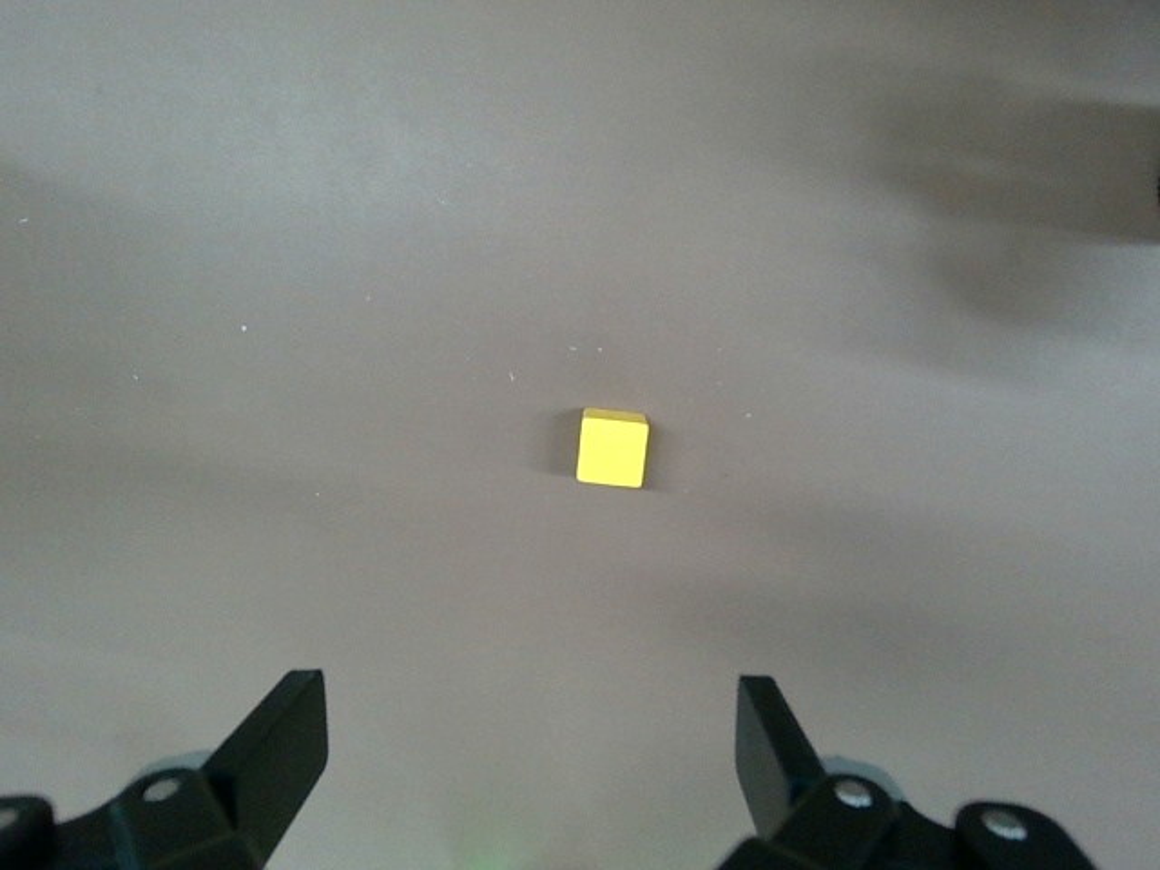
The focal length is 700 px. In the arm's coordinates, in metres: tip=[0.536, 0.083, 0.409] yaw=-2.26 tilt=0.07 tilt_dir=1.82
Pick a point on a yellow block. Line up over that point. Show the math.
Yellow block: at (613, 435)
Going straight down, the gripper lands at: (584, 434)
Offset right in the picture ≈ 0.022 m
Offset up in the picture ≈ -0.001 m
Picture right, in the arm's axes = (cos(yaw), sin(yaw)) = (cos(-2.26), sin(-2.26)) = (-0.636, -0.772)
Picture up, in the arm's axes = (-sin(yaw), cos(yaw)) = (0.772, -0.636)
Move = offset right * picture right + offset up * picture up = 0.022 * (-0.636, -0.772) + (-0.001) * (0.772, -0.636) = (-0.015, -0.016) m
Target = tip + move = (0.536, 0.083) + (-0.015, -0.016) = (0.521, 0.067) m
Distance to move = sqrt((-0.015)^2 + (-0.016)^2) = 0.022 m
Lined up before the move (within 0.02 m)? 0.022 >= 0.02, so no
